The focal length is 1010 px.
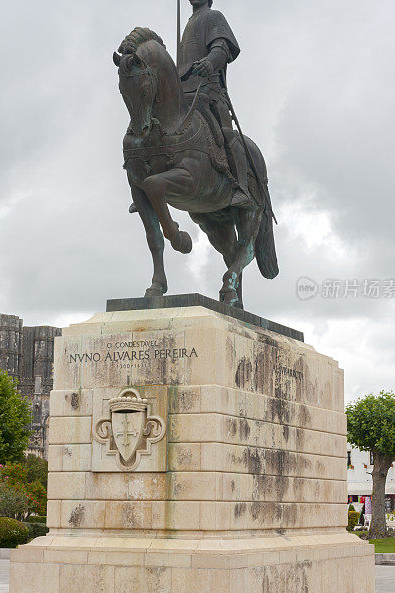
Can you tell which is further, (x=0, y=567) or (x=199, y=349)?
(x=0, y=567)

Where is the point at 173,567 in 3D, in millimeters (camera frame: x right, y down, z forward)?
(-285, 3219, 11971)

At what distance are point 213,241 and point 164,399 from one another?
4.36 meters

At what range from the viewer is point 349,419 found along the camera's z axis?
4878 cm

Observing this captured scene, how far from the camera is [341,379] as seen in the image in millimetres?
16644

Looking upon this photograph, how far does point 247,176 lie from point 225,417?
4.73 metres

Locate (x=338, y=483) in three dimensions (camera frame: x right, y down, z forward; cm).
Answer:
(225, 298, 1609)

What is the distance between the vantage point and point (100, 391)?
13172 millimetres

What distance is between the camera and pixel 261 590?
1252 cm

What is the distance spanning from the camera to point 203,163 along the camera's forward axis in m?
14.4

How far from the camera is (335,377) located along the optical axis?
16361 millimetres

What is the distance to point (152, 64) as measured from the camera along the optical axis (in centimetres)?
1351

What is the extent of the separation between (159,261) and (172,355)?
79.7 inches

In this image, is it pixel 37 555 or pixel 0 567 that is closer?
pixel 37 555

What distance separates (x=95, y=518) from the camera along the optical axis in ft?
42.3

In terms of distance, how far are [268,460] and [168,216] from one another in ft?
11.9

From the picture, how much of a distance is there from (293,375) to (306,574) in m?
2.83

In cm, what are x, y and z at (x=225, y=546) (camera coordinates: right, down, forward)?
(34, 300, 1211)

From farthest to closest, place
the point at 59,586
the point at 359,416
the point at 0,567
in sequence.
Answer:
the point at 359,416
the point at 0,567
the point at 59,586

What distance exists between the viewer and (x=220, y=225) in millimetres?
16245

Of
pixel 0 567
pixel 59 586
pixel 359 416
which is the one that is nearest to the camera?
pixel 59 586

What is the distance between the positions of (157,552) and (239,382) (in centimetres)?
244

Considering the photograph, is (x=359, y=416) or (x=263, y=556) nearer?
(x=263, y=556)
